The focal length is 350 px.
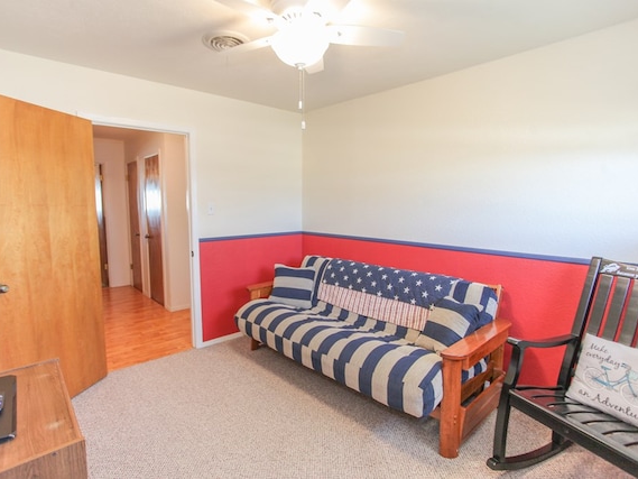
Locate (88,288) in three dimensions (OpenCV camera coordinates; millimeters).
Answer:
(-1644, 351, 2484)

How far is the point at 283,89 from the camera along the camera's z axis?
297cm

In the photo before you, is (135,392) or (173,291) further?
(173,291)

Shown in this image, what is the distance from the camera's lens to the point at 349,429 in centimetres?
210

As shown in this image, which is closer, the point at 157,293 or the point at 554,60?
the point at 554,60

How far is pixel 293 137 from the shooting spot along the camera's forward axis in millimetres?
3828

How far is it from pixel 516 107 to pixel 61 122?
2.95 metres

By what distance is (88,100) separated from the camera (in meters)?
2.50

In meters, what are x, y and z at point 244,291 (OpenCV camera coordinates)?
(-0.75, 0.52, 3.55)

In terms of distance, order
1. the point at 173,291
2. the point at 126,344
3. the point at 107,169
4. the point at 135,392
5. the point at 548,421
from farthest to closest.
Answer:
the point at 107,169 > the point at 173,291 > the point at 126,344 > the point at 135,392 > the point at 548,421

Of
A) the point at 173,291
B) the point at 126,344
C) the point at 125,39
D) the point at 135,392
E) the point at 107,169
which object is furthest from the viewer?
the point at 107,169

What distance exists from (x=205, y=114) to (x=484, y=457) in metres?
3.18

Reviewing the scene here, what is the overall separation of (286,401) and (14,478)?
5.29 ft

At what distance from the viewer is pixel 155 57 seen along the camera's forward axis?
2297 millimetres

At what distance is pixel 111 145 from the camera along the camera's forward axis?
16.8ft

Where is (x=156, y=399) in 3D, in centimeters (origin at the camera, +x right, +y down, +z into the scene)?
(-110, 109, 237)

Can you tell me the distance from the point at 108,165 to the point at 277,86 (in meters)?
3.51

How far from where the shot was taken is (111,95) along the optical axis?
261cm

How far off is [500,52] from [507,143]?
1.86 ft

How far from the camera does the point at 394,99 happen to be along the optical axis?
9.90 ft

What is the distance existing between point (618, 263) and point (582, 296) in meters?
0.25

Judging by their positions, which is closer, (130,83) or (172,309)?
(130,83)

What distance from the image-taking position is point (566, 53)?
2.13m
